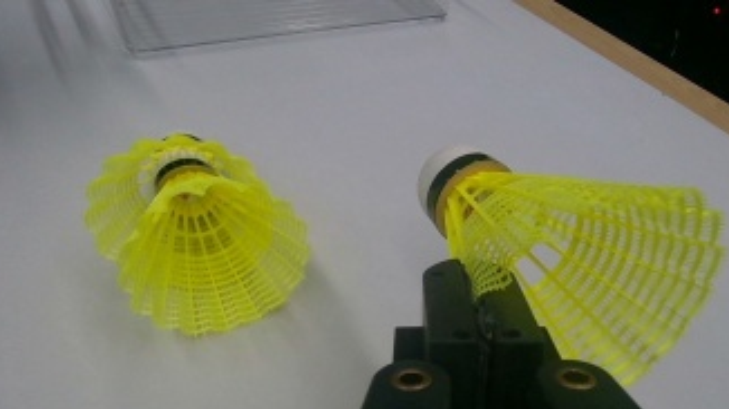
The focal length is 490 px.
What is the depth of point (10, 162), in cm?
23.4
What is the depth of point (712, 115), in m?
0.407
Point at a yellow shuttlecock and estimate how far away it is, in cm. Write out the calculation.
Location: (202, 240)
Opposite edges: (145, 140), (249, 320)
Span in the image = sqrt((249 - 145)^2 + (320 - 140)^2) = 208 px
True span ≈ 8.7 cm
Distance from the camera = focal length * true span / span in the image = 490 * 8.7 / 208 = 20.5 cm
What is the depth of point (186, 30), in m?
0.340
